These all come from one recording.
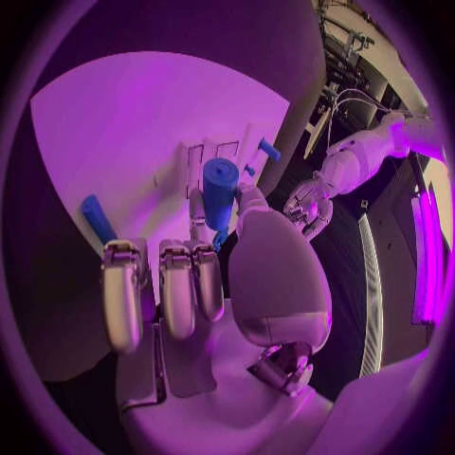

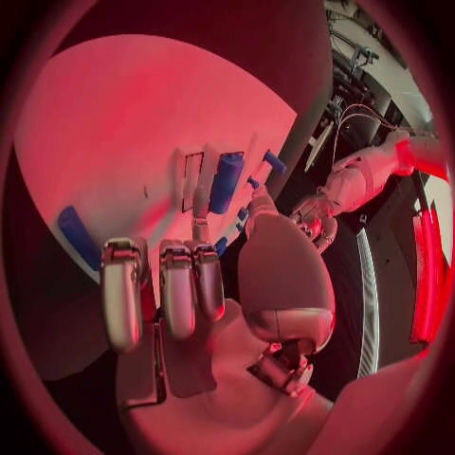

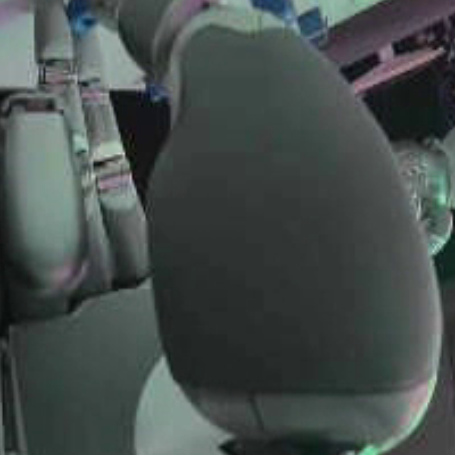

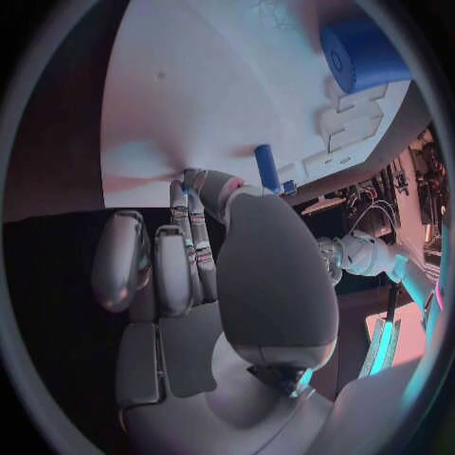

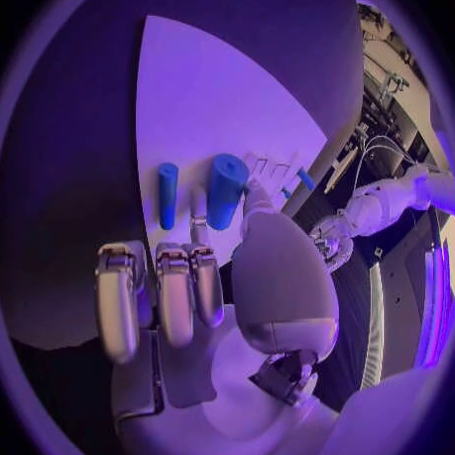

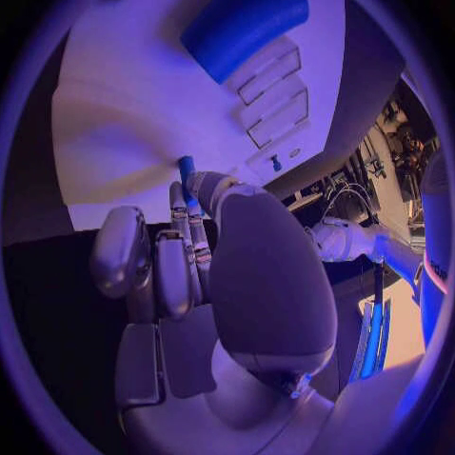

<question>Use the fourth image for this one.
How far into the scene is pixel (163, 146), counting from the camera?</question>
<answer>Approximately 9.1 centimetres.</answer>
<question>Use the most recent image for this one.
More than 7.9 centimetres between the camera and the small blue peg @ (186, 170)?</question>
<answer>yes</answer>
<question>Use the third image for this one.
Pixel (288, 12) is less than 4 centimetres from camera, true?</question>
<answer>no</answer>
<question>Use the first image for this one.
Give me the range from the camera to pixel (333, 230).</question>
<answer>It's 128.9 centimetres away.</answer>
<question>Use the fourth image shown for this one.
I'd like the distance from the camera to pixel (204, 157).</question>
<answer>Around 12.2 centimetres.</answer>
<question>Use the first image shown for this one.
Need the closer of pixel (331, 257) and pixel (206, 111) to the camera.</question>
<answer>That's pixel (206, 111).</answer>
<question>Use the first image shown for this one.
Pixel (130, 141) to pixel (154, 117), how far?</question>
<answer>Approximately 2.4 centimetres.</answer>
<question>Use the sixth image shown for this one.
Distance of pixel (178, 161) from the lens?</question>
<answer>13.6 centimetres, roughly.</answer>
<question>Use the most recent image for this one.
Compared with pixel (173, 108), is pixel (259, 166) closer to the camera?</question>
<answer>no</answer>
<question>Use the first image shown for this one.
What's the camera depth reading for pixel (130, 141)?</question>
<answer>Maybe 7.5 centimetres.</answer>
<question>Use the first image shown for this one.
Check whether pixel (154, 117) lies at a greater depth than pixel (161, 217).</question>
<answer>no</answer>
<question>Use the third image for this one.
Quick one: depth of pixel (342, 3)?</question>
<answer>It's 24.3 centimetres away.</answer>
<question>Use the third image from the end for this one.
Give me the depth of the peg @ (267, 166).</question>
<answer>10.1 centimetres, roughly.</answer>
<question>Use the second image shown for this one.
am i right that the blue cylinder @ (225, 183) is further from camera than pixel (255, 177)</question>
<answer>no</answer>
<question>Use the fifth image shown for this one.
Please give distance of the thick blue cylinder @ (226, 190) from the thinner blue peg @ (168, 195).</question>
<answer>Looks like 5.0 centimetres.</answer>
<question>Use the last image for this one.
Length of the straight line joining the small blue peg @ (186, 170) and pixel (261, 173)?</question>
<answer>Close to 17.4 centimetres.</answer>
